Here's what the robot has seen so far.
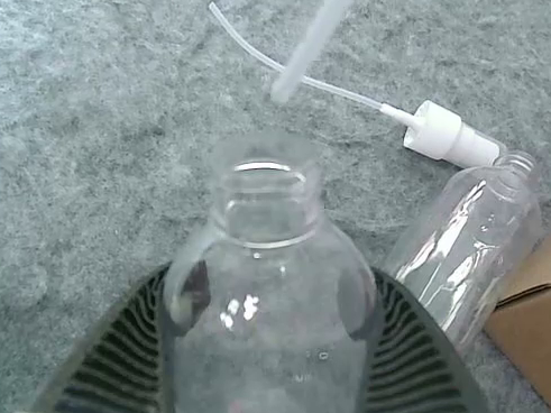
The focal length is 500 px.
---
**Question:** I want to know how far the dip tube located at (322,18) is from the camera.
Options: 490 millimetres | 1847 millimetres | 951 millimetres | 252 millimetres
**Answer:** 252 millimetres

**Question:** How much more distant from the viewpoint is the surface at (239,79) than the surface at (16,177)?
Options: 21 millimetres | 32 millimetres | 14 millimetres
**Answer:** 32 millimetres

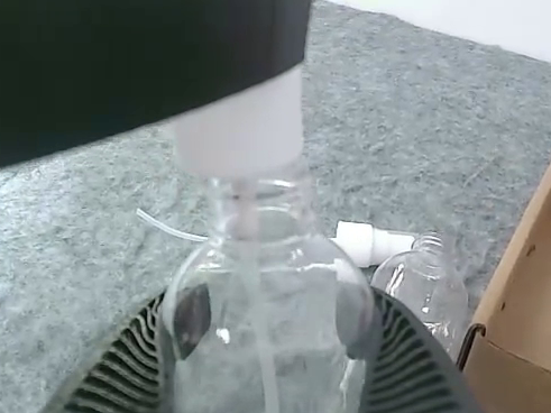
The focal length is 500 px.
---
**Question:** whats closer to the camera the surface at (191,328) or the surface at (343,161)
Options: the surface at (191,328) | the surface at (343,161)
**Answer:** the surface at (191,328)

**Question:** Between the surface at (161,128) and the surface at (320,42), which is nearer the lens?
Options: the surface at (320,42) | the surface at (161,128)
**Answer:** the surface at (161,128)

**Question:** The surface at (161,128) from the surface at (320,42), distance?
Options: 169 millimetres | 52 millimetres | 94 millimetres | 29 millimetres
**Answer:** 169 millimetres

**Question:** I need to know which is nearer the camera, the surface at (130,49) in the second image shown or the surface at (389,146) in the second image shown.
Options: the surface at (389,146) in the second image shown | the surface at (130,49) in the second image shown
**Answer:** the surface at (130,49) in the second image shown

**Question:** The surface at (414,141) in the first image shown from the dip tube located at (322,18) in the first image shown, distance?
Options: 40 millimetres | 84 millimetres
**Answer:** 84 millimetres

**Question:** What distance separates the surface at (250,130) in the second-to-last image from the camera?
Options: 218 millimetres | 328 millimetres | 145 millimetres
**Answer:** 218 millimetres

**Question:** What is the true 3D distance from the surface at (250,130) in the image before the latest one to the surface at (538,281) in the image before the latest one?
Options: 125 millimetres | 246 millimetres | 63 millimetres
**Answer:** 125 millimetres

